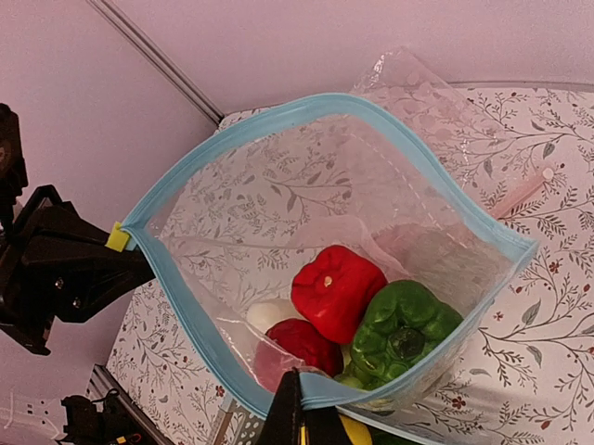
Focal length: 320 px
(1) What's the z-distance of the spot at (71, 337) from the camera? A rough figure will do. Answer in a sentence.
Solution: The camera is 562 mm from the spot at (71, 337).
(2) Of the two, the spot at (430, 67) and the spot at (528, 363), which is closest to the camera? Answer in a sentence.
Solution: The spot at (528, 363) is closer.
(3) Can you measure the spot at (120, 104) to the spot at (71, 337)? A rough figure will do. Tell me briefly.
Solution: approx 554 mm
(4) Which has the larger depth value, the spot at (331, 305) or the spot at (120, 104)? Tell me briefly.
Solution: Probably the spot at (120, 104).
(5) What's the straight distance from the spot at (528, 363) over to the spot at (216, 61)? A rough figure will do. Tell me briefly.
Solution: Straight line: 776 mm.
